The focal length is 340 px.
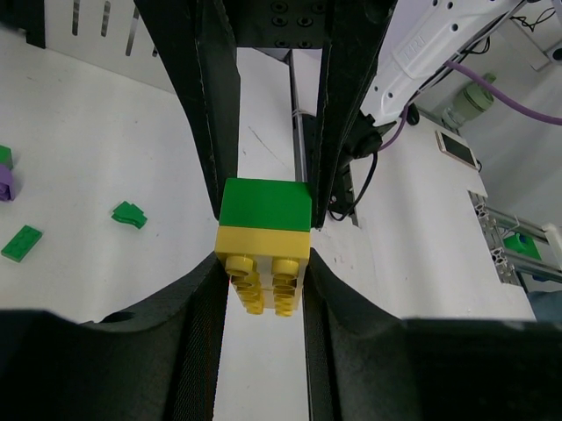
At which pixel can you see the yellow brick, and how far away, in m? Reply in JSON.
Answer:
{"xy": [263, 285], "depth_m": 0.142}

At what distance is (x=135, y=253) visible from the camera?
373 mm

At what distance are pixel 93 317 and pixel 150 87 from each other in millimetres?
327

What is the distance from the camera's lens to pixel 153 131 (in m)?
0.460

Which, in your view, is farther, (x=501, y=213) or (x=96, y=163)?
(x=501, y=213)

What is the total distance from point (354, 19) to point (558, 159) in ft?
4.251

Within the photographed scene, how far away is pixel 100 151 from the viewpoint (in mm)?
407

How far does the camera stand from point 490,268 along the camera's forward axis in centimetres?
74.1

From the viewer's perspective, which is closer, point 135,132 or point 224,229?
point 224,229

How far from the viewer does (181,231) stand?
0.413 metres

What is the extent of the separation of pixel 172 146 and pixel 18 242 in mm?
212

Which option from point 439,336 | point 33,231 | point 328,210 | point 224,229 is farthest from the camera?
point 328,210

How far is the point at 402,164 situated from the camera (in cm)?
75.7

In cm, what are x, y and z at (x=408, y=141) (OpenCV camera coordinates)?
(31.0, -17.1, 82.3)

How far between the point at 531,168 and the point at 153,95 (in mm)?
1197

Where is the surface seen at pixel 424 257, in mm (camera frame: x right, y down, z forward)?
(271, 84, 641)

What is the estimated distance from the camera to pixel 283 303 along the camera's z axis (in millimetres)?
162

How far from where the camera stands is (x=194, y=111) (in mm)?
109
